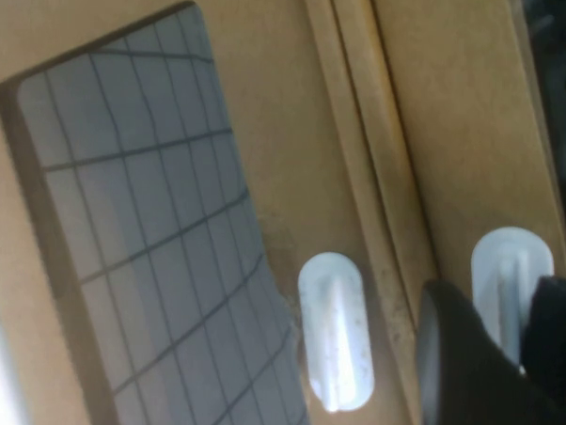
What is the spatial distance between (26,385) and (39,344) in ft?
0.059

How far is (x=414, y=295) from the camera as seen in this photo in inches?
5.17

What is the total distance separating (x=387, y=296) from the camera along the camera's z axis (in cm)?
13.5

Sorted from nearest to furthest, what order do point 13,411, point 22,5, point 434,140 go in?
point 434,140 < point 22,5 < point 13,411

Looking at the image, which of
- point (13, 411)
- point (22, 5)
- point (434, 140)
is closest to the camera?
point (434, 140)

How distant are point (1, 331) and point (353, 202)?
0.460 ft

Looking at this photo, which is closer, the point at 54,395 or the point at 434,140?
the point at 434,140

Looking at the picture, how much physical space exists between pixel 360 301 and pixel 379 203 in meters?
0.024

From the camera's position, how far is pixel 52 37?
163 mm

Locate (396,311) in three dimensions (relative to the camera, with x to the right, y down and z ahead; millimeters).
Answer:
(27, 24, 135)

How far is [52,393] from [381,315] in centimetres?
11.7

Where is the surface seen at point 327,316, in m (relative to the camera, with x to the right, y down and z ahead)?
(0.011, 0.025, 0.138)

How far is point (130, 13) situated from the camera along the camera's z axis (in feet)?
0.496

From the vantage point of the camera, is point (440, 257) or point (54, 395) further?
point (54, 395)

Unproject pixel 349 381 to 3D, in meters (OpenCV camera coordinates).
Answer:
(0.016, 0.041, 0.139)

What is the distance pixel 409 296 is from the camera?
0.132 meters

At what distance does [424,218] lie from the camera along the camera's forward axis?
130mm

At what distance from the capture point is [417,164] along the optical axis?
12.8 cm

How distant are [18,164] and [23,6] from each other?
0.047 m

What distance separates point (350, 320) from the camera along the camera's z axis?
0.449ft

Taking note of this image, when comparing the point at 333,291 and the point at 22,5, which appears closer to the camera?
the point at 333,291

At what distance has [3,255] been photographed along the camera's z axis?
0.610ft

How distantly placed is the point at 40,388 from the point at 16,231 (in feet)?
0.175
